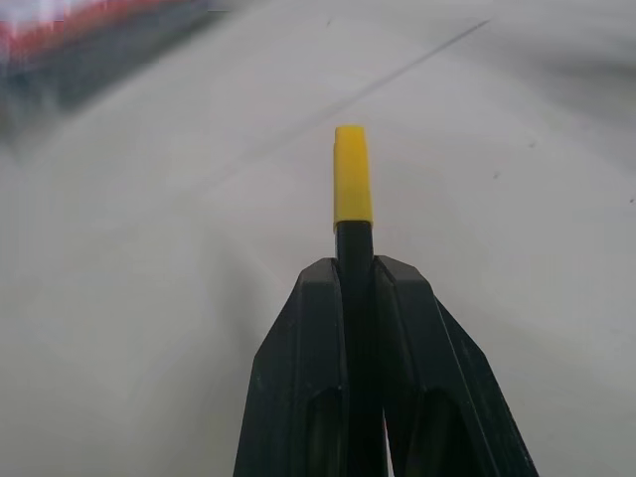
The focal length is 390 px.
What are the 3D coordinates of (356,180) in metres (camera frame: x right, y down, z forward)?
(0.010, -0.015, 0.102)

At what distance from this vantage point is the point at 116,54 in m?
0.293

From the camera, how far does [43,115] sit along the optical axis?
28.3 cm

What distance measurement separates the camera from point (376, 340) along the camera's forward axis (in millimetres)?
79

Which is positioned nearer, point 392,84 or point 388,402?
point 388,402

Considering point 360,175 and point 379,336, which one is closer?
point 379,336

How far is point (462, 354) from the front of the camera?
0.209ft

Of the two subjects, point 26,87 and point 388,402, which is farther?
point 26,87

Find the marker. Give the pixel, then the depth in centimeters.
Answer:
(354, 248), 9.1 centimeters

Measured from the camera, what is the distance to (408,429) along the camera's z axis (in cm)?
6.2

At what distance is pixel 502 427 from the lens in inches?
2.20

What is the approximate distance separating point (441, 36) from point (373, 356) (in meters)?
0.302

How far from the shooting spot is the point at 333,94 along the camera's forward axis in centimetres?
26.3

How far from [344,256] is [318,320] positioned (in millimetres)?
26

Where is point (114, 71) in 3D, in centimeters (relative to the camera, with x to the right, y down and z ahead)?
(-15.7, -13.0, 30.1)

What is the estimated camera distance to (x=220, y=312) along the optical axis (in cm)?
16.6

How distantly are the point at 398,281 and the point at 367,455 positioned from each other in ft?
0.105

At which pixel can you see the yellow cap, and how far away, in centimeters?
(352, 175), 10.2 centimeters
